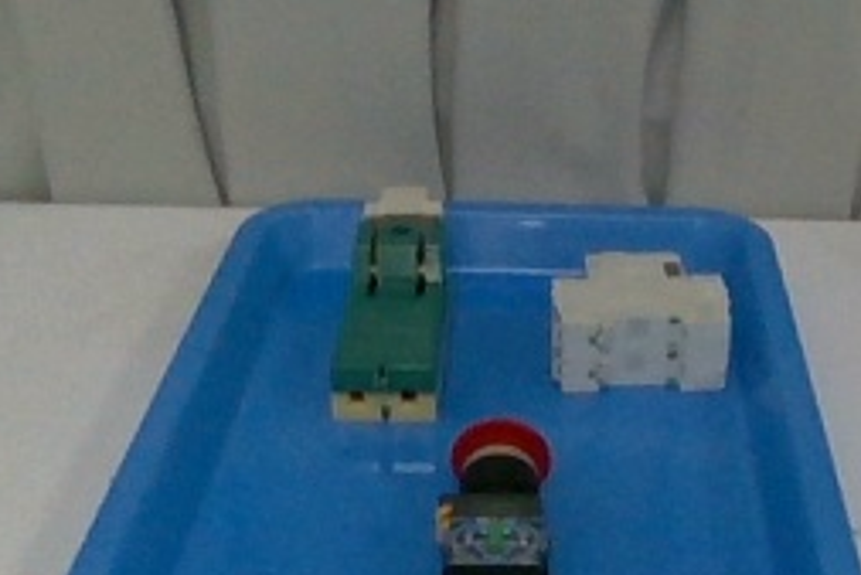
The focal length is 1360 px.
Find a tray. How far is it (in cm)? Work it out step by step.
Pixel: (239, 495)
Edges: (136, 433), (830, 458)
Span in pixels = √((830 − 136)² + (458 − 433)²) = 694 px
Actual span ≈ 26.1 cm
Distance = focal length × actual span ÷ span in pixels = 1360 × 26.1 ÷ 694 = 51.1 cm
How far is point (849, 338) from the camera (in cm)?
64.7
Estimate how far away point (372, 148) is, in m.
0.72
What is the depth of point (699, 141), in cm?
71.7
